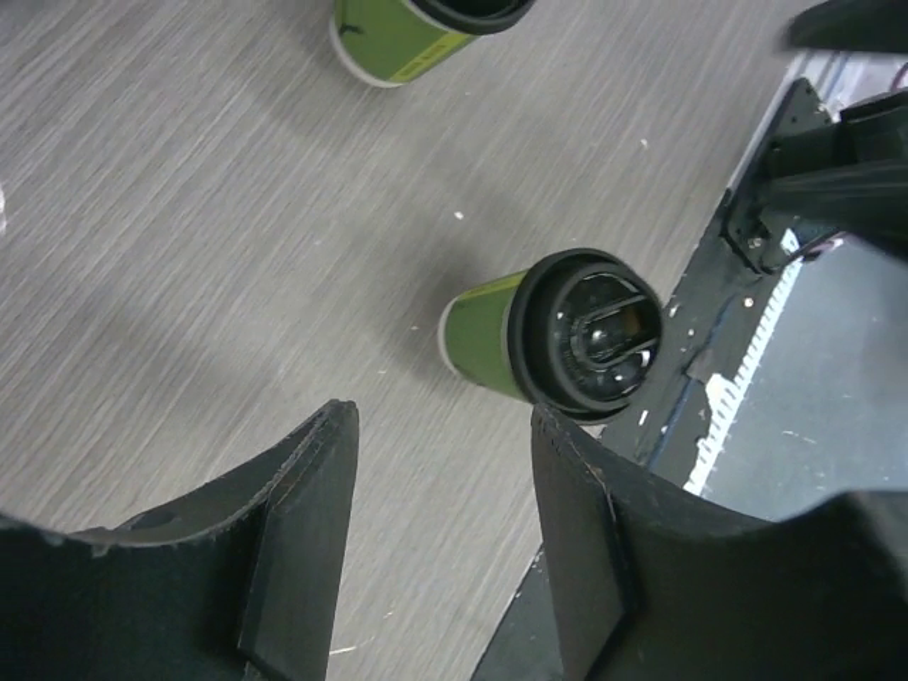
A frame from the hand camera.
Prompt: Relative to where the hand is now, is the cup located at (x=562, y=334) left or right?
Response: Right.

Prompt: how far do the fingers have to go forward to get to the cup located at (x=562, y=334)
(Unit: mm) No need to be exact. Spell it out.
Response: Eighty-four millimetres.

